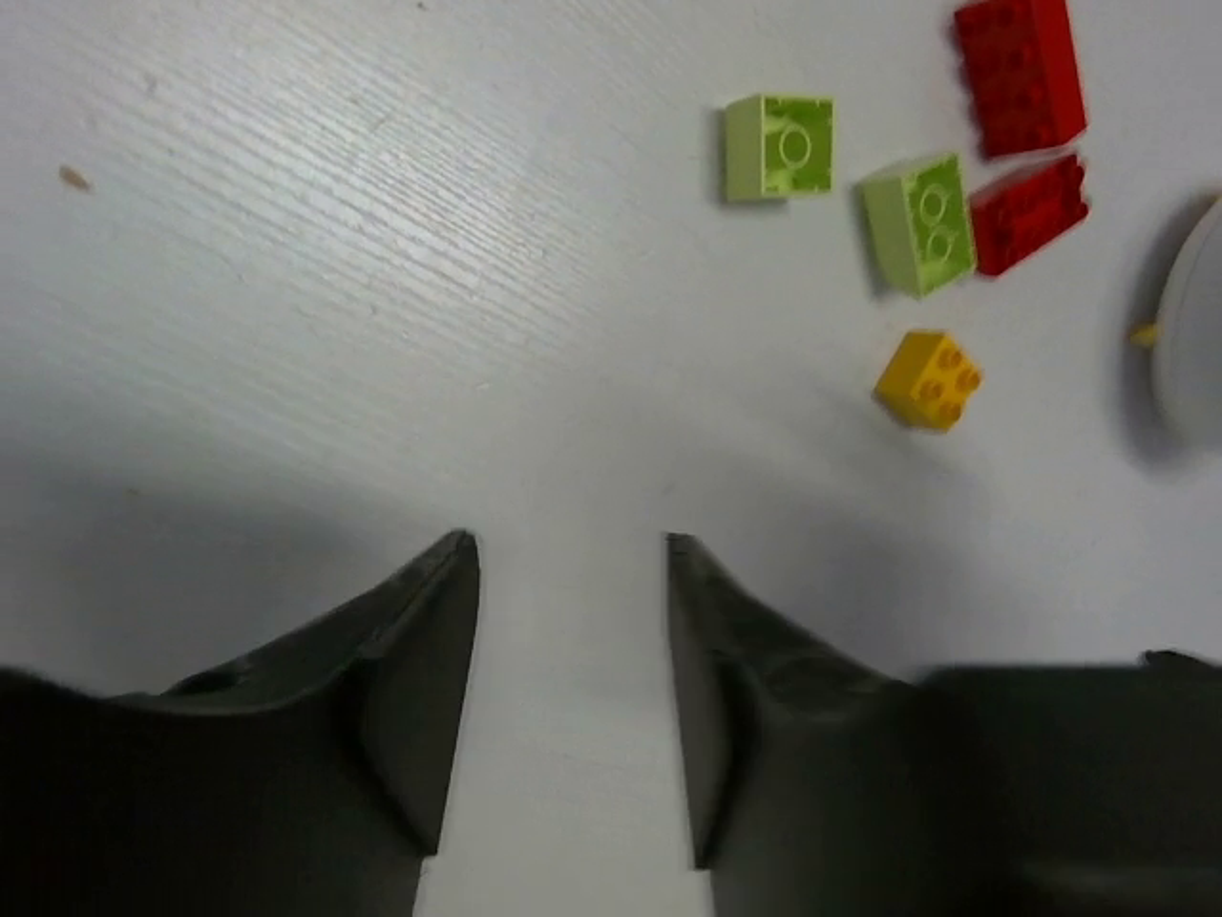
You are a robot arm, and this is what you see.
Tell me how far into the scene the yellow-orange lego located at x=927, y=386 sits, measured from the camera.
30.1 centimeters
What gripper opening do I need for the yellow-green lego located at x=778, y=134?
3.7 centimeters
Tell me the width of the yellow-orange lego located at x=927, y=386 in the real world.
3.7 centimeters
